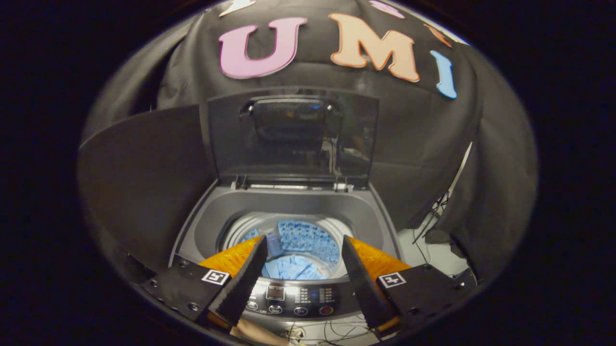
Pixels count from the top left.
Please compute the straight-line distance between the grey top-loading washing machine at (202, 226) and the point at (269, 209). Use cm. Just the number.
15.9
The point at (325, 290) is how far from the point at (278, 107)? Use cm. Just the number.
32.3
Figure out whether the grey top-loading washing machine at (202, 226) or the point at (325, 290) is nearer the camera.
point at (325, 290)
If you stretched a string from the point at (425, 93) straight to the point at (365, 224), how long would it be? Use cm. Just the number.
55.1
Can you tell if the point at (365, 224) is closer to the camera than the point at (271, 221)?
Yes
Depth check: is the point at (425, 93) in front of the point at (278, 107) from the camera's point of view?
No
